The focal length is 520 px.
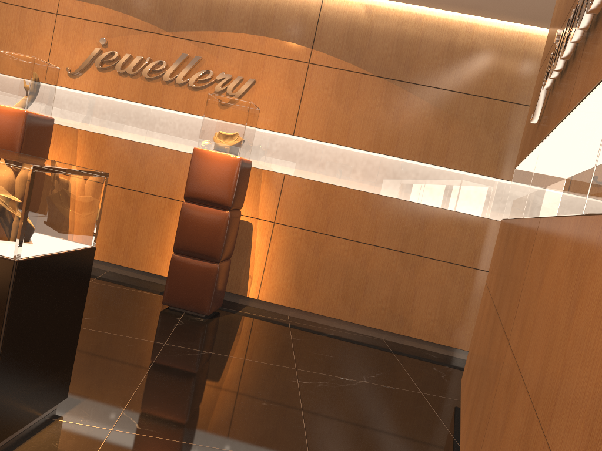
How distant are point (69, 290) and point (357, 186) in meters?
3.38

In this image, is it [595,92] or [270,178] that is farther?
[270,178]

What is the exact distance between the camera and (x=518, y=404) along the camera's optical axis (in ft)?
5.14

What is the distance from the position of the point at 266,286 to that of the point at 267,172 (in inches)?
47.1

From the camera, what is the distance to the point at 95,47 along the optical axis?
18.1ft

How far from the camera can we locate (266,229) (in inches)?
214

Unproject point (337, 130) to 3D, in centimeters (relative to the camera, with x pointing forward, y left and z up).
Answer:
(529, -37, 97)

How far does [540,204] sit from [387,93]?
329cm

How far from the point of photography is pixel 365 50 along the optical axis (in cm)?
522

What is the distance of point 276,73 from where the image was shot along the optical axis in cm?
534

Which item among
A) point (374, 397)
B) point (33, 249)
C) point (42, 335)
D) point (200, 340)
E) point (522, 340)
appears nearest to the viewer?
point (522, 340)

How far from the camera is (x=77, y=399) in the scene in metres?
2.78

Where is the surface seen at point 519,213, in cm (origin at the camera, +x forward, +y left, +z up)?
(292, -122, 7)

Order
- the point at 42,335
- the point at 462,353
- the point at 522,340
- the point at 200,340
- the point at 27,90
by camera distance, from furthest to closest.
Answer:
the point at 462,353
the point at 27,90
the point at 200,340
the point at 42,335
the point at 522,340

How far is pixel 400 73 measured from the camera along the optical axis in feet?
17.0

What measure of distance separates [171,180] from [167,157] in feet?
0.81

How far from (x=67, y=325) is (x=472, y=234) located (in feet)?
12.9

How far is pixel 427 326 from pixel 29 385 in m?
3.90

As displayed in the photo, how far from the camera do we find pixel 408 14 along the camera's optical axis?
515 cm

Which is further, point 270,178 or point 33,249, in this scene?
point 270,178

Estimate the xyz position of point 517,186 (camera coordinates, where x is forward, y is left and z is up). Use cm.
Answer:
(349, -145, 26)

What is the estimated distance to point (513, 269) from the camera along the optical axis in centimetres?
252

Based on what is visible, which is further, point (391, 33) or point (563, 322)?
point (391, 33)
